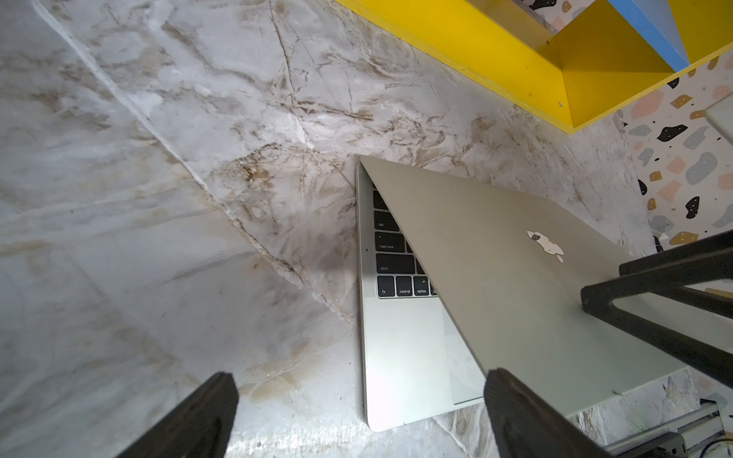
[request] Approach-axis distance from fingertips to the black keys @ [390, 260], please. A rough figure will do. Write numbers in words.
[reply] Thirteen centimetres
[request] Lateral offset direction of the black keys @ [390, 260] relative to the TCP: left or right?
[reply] Right
